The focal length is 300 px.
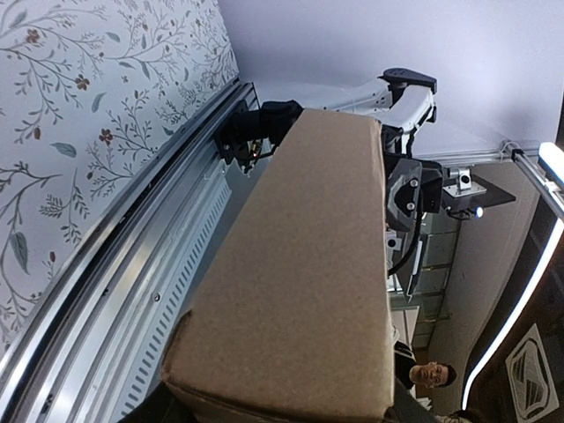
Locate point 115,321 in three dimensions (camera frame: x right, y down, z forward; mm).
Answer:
(-168, 117, 261)

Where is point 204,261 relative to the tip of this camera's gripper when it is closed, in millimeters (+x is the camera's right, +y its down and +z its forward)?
(-115, 31, 355)

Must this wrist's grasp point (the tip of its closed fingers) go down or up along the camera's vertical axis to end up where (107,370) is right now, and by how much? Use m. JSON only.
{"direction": "down", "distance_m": 0.106}

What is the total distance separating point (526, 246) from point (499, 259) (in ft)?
1.530

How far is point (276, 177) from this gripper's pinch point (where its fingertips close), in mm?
68

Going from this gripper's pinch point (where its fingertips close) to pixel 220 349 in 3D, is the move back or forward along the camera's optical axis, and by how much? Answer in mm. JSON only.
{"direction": "back", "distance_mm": 31}

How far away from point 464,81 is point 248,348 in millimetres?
826

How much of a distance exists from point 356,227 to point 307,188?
26mm

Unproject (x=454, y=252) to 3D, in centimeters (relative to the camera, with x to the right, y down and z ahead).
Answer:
(251.7, 65.4, 379.5)

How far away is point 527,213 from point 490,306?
136.7cm

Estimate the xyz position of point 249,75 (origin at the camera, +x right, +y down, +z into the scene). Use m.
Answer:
(-0.076, -0.338, 0.719)

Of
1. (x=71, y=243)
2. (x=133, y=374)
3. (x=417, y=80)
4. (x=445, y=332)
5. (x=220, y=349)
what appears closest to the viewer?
(x=220, y=349)

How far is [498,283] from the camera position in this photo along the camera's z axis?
2788 millimetres

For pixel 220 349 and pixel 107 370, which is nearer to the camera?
pixel 220 349

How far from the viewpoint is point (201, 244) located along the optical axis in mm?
443

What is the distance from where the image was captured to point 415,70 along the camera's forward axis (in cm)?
64.4

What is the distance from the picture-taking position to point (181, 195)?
40.8cm

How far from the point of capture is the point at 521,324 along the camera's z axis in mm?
2287

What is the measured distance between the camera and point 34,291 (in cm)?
17.7

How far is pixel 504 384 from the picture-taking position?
2380mm

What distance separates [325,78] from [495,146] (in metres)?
0.536

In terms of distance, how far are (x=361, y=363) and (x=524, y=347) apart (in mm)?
3596

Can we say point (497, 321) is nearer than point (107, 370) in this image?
No

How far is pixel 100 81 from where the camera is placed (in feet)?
0.864

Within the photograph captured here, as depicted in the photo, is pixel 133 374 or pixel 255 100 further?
pixel 255 100

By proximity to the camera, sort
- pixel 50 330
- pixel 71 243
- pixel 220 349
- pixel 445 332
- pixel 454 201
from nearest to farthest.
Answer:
pixel 220 349
pixel 50 330
pixel 71 243
pixel 454 201
pixel 445 332

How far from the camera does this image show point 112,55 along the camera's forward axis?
27.7 cm
